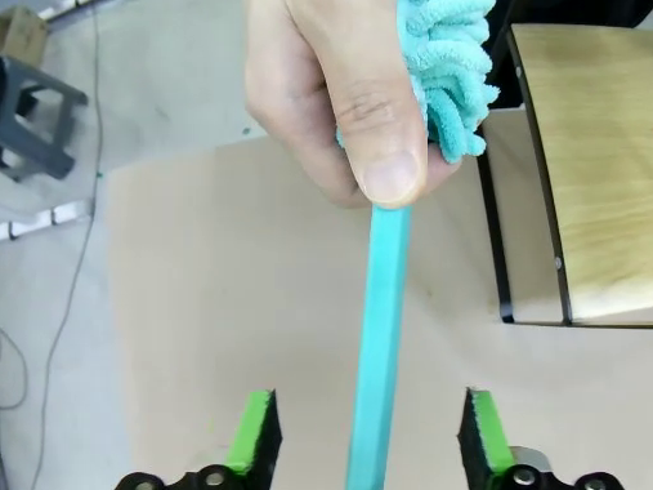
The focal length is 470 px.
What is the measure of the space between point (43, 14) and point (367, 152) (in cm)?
232.7

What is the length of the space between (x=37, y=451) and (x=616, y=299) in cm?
180.0

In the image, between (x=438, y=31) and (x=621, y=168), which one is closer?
(x=438, y=31)

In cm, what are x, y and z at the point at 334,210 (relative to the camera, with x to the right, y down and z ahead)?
(0.7, -3.2, 43.6)

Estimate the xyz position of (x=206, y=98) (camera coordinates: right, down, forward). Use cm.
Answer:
(-40.8, -49.5, 150.0)

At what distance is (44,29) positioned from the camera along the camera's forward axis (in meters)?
1.652

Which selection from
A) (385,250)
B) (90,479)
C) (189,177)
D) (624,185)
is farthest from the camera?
(90,479)

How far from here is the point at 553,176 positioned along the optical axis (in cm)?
25.7

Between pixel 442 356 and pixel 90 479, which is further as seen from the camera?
pixel 90 479

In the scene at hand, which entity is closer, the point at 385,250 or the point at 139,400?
the point at 385,250

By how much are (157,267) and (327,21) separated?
38.3cm

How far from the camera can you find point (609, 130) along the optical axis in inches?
10.09

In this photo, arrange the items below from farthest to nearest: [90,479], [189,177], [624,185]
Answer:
[90,479]
[189,177]
[624,185]

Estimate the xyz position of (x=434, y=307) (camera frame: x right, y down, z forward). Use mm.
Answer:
(97, 56, 412)

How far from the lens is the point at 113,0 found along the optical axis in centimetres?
165.3

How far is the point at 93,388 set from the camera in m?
1.367

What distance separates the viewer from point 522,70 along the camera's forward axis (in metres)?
0.271

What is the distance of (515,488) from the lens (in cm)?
8.8

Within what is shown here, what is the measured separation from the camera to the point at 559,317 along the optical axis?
39.9 centimetres

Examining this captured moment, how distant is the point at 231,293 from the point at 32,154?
1300 millimetres

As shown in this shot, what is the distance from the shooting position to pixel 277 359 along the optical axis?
0.422m

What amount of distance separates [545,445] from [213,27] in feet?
5.434

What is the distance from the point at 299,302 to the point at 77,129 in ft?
5.015
